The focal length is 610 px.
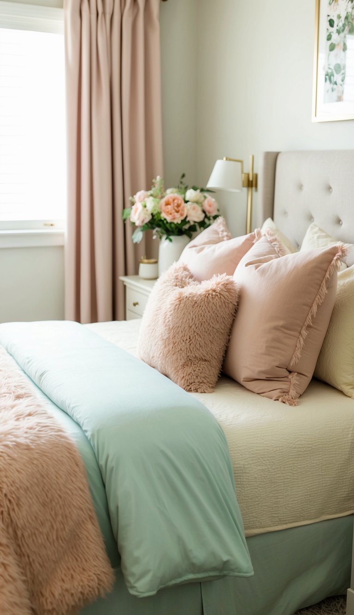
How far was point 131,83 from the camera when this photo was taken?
3.53m

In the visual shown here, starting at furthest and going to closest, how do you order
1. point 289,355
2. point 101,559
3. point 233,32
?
1. point 233,32
2. point 289,355
3. point 101,559

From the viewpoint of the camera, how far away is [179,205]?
121 inches

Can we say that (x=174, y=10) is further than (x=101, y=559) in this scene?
Yes

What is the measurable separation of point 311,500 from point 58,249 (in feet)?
7.82

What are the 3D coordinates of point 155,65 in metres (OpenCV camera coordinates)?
(-0.12, -1.40, 3.50)

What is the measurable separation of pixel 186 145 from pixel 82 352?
2.20m

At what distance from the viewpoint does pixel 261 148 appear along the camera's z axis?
3.14 meters

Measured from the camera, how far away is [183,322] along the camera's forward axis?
6.12 feet

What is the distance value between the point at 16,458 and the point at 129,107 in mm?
2681

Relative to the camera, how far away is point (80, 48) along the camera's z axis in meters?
3.34

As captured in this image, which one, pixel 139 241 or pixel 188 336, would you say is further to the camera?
pixel 139 241

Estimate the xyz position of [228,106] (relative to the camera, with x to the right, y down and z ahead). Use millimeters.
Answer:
(292, -1130, 3410)

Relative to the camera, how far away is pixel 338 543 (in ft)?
5.65

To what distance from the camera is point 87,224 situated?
346 centimetres

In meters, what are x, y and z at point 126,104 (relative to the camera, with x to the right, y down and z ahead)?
(-0.29, -1.16, 3.47)

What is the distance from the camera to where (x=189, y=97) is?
12.3 ft

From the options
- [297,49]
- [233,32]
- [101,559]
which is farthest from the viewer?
[233,32]

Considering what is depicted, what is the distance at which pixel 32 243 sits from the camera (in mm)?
3494

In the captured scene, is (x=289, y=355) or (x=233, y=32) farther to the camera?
(x=233, y=32)

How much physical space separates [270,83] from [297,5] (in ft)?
1.22

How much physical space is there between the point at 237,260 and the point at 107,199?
152 cm

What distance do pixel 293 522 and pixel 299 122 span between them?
6.14 ft
